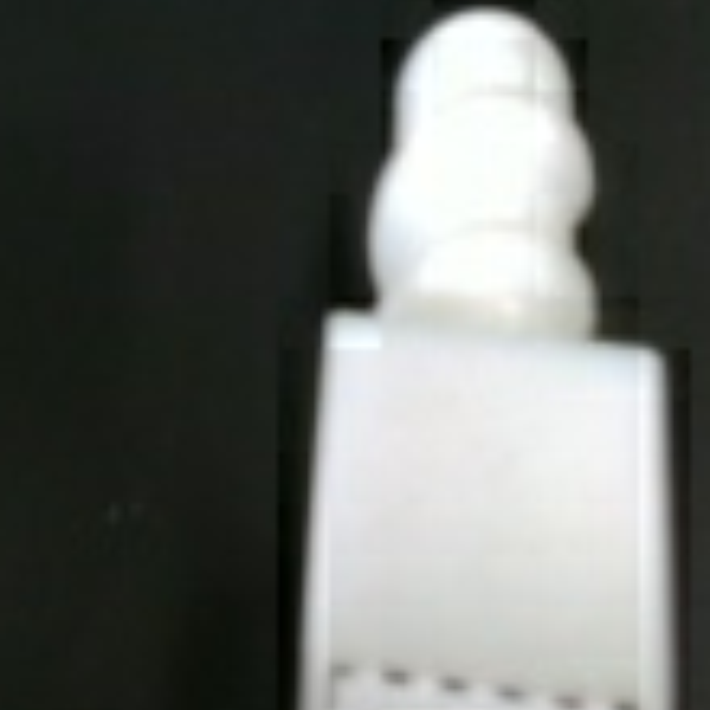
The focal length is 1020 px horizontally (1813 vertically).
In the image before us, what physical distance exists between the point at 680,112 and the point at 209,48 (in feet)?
0.211

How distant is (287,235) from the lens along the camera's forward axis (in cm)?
13.1

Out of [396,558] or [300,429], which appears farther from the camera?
[300,429]

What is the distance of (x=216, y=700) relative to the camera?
0.115 m

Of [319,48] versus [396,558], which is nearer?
[396,558]

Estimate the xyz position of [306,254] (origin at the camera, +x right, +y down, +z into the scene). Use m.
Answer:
(-0.006, -0.007, 0.130)

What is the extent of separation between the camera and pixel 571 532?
0.287 ft

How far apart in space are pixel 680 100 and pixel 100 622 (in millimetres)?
84

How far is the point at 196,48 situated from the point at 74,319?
0.090 feet

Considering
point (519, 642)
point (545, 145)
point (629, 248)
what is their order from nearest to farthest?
point (519, 642) → point (545, 145) → point (629, 248)

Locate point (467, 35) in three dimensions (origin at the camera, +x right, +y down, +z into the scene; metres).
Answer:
(0.013, -0.020, 0.113)

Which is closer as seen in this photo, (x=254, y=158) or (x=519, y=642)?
(x=519, y=642)

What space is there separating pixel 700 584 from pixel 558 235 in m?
0.032

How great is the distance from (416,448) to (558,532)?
0.013 metres

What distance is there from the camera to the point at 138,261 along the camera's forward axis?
0.428 feet

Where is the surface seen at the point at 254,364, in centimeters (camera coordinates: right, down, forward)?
(-1.2, 0.1, 12.6)

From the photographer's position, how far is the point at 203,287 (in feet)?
0.424

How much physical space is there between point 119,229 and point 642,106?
0.070 meters

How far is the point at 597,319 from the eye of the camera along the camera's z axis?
128mm

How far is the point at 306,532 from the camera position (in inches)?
4.73

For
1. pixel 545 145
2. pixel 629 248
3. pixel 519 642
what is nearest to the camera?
pixel 519 642

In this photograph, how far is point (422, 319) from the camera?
100mm

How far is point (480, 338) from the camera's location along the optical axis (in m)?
0.093
